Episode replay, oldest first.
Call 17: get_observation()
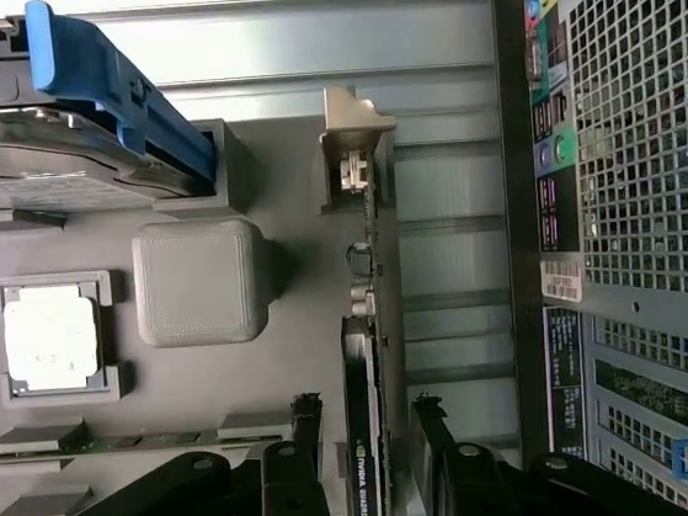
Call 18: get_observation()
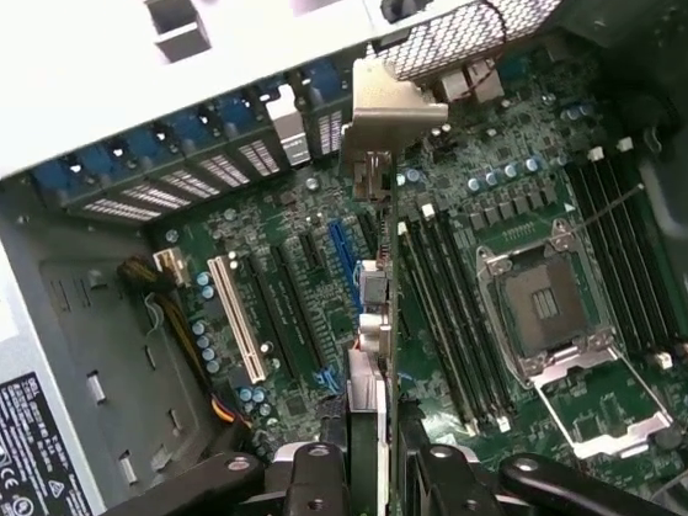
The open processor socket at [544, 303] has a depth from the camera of thirty-three centimetres.
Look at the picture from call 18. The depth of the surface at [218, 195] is thirty-two centimetres.
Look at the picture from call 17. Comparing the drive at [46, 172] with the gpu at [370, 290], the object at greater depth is the gpu.
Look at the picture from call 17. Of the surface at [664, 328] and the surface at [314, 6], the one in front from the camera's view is the surface at [664, 328].
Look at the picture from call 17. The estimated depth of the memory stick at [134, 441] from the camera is twenty-four centimetres.
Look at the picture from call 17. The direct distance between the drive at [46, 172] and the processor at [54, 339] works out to thirteen centimetres.
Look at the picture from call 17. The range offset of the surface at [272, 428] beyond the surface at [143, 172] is seven centimetres.
